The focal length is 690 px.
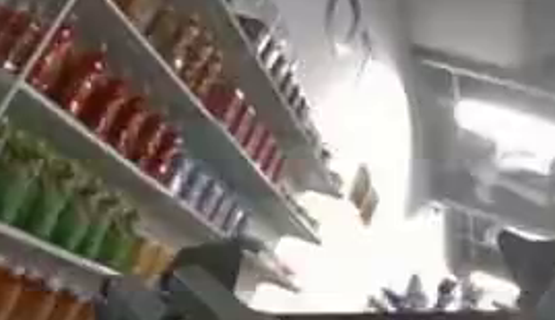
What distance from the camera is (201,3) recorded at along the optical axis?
2.49 metres

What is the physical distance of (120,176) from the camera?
2.41m

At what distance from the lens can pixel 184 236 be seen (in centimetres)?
330.5

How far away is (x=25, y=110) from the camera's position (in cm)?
187.4

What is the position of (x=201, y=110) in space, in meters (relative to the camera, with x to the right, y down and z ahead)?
(-0.278, -0.190, 2.587)

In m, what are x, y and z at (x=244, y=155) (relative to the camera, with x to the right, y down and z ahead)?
(-0.137, -0.025, 3.051)

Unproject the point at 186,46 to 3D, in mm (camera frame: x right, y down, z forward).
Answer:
(-316, -405, 2441)

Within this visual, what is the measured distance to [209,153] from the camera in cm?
316.2

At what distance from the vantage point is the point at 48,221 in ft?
6.63

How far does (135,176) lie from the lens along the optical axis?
2385 mm

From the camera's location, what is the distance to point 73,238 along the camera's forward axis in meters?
2.15

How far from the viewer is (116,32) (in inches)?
80.91
